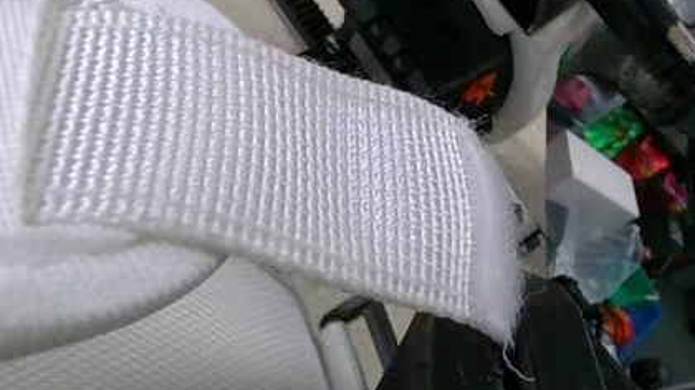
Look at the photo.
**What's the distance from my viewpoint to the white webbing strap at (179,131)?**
Looks like 6.5 cm.

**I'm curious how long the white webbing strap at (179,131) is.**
About 5.2 cm.

